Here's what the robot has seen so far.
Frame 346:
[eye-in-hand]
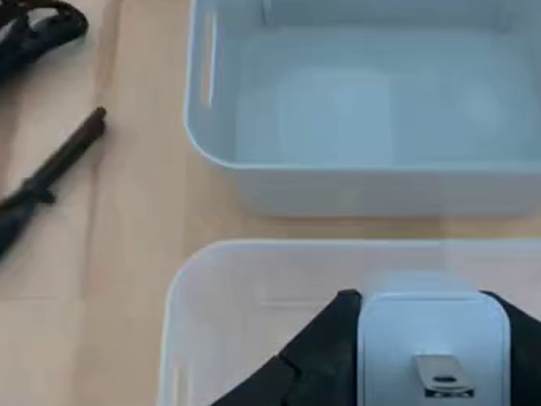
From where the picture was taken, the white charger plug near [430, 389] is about 7 centimetres away.
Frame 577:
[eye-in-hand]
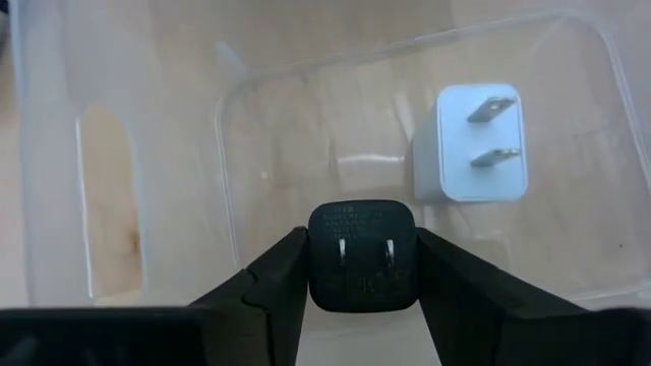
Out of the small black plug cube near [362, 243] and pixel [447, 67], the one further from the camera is pixel [447, 67].
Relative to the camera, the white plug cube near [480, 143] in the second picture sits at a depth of 9 centimetres.
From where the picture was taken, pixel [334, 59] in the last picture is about 15 centimetres away.
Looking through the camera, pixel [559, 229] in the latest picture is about 14 centimetres away.
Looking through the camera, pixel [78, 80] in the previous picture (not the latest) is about 32 centimetres away.
